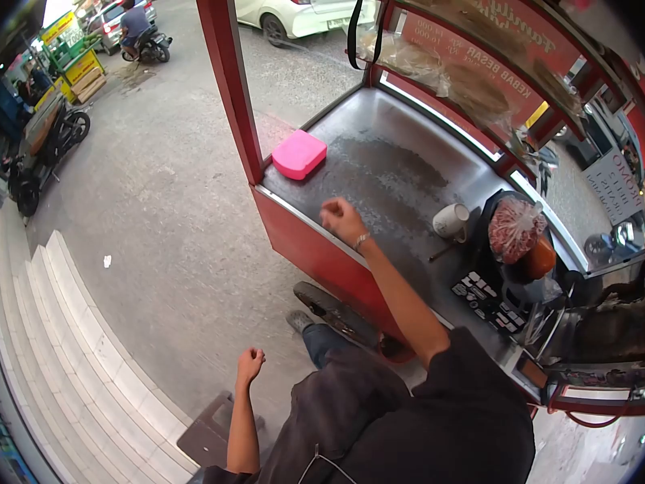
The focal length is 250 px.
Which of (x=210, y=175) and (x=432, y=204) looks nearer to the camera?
(x=432, y=204)

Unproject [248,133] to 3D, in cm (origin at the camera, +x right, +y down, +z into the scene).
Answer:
(-16.7, -24.7, 50.9)

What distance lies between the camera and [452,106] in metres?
0.557

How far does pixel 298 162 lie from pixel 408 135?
44.2 cm

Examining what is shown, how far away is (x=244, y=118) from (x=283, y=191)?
265mm

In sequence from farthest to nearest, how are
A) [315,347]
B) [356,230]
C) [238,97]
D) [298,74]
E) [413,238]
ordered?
[298,74] > [315,347] > [413,238] > [356,230] > [238,97]

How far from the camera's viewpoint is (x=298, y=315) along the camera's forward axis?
1.427 m

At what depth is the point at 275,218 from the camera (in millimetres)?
845

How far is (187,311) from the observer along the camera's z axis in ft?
4.799

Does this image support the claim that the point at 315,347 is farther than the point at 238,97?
Yes

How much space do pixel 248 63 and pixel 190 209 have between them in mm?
2220

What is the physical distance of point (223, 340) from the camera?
141.4 cm

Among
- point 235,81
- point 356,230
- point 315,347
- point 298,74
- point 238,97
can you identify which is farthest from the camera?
point 298,74

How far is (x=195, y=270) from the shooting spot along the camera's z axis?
1.548 meters

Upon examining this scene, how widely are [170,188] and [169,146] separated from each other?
54.2cm

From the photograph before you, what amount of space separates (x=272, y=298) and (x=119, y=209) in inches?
64.89

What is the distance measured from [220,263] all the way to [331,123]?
3.944 ft

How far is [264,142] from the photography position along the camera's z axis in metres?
2.043

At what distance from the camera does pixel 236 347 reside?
1410 millimetres

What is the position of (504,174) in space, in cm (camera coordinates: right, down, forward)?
(76.1, -28.7, 80.5)

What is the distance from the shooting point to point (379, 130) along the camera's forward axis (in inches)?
31.97

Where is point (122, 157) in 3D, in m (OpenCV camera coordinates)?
(-2.030, -0.893, 1.808)
